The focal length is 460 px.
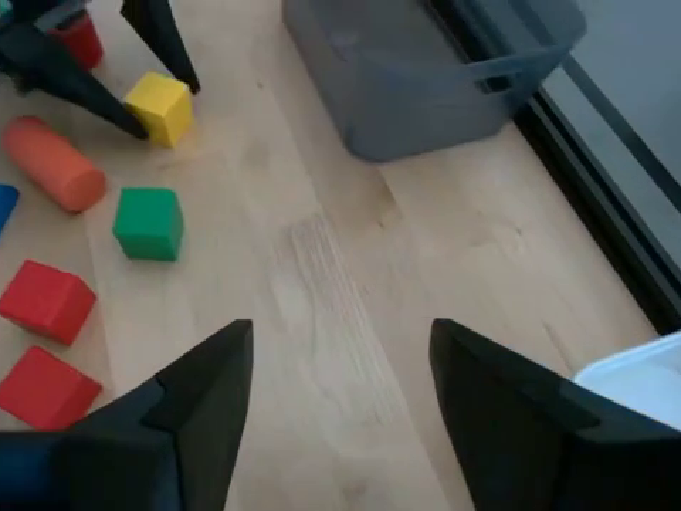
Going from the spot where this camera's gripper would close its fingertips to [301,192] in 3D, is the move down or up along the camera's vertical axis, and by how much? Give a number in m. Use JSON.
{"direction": "up", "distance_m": 0.059}

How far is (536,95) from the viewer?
1.113ft

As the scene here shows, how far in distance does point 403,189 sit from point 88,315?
20.5 cm

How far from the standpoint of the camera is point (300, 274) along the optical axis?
26.8cm

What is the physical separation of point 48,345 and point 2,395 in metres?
0.04

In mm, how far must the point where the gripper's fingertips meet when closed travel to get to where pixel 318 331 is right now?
147

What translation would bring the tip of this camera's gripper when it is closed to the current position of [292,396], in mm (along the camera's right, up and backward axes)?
(-26, -54, -127)

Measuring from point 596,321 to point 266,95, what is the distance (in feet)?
0.85

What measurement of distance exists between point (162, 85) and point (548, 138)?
256 millimetres

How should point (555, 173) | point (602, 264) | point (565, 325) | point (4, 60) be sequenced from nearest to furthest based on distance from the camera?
point (4, 60) → point (565, 325) → point (602, 264) → point (555, 173)

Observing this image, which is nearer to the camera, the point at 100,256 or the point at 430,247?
the point at 100,256

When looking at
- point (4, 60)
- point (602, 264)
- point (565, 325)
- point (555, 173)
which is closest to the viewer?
point (4, 60)

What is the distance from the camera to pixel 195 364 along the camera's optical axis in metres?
0.08

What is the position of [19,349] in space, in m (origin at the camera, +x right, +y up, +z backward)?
(-0.169, -0.050, -0.225)

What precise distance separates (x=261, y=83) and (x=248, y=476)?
26.0 cm

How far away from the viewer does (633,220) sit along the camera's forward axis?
0.964ft

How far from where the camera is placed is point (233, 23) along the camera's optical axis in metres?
0.36

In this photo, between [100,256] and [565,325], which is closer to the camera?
[100,256]

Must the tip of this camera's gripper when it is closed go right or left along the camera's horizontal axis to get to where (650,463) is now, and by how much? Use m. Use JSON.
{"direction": "right", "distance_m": 0.031}

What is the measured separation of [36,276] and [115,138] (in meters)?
0.12

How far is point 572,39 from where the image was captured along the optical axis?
0.878ft

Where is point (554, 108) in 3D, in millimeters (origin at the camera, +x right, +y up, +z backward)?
(146, 101, -330)

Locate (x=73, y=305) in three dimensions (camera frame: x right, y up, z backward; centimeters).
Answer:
(-13.6, -2.6, -22.1)

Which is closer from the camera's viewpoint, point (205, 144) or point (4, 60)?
point (4, 60)

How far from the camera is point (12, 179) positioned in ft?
0.88

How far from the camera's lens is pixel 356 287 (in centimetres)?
27.0

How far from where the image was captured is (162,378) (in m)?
0.07
